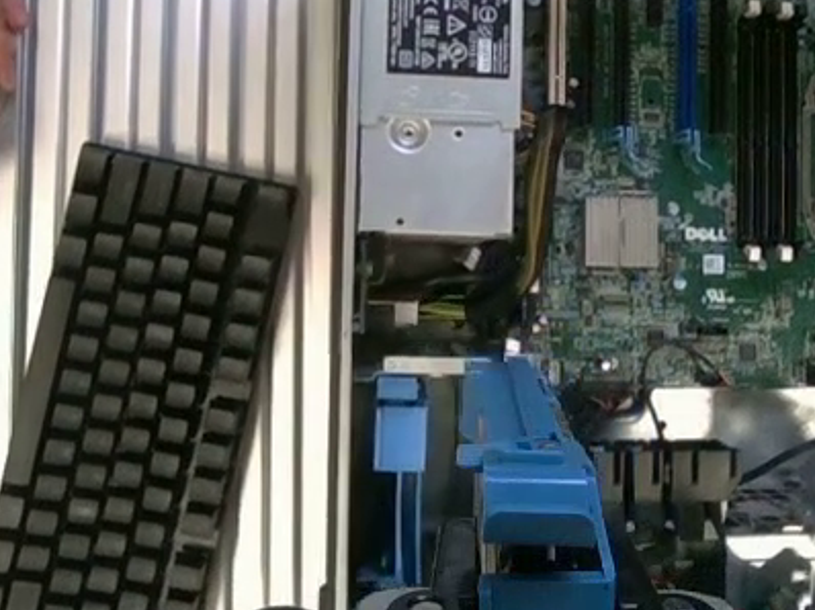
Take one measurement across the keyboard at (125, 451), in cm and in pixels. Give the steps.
Real span ≈ 12.2 cm
Edges: (14, 425), (232, 476)
Apparent span = √((232 - 14)² + (476 - 425)²) = 224 px
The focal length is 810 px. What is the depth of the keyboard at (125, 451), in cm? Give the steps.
Depth = focal length × real span / apparent span = 810 × 12.2 / 224 = 44.1 cm
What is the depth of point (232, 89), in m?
0.488
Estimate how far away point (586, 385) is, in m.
0.482
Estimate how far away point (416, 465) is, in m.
0.331
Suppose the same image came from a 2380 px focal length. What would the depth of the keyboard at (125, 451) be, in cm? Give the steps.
Depth = focal length × real span / apparent span = 2380 × 12.2 / 224 = 129.6 cm
